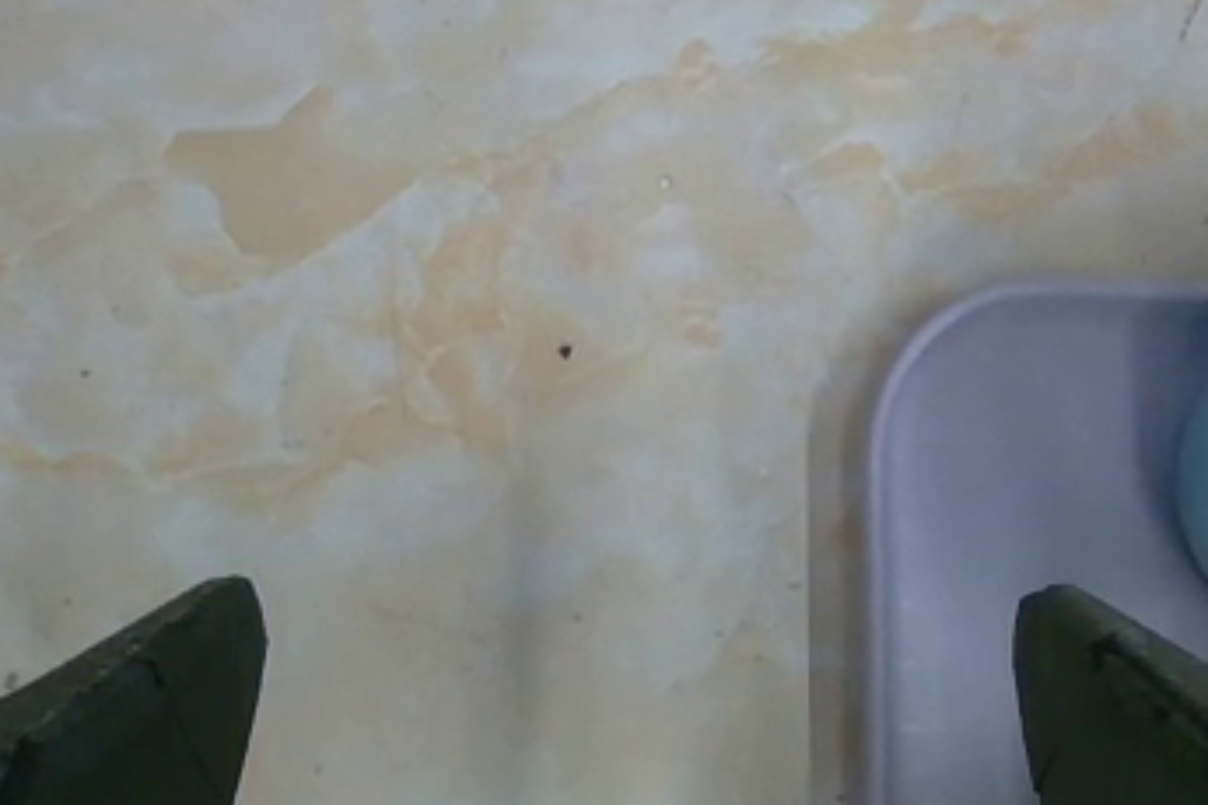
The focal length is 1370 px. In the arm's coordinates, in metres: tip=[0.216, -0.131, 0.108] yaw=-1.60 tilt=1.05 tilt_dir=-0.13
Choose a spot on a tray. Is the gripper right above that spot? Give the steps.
Tray: pixel (1038, 400)
Where the gripper would land: (558, 645)
Gap right in the picture ≈ 0.090 m
Gap up in the picture ≈ 0.046 m
Picture right, in the arm's axes = (cos(yaw), sin(yaw)) = (cos(-1.60), sin(-1.60)) = (-0.029, -1.000)
Picture up, in the arm's axes = (-sin(yaw), cos(yaw)) = (1.000, -0.029)
Move = gap right × picture right + gap up × picture up = 0.090 × (-0.029, -1.000) + 0.046 × (1.000, -0.029) = (0.043, -0.091) m
New position = tip + move = (0.216, -0.131) + (0.043, -0.091) = (0.259, -0.222) m
Distance to move = √(0.043² + (-0.091)²) = 0.101 m
Lined up (within 0.02 m)? 0.101 ≥ 0.02, so no
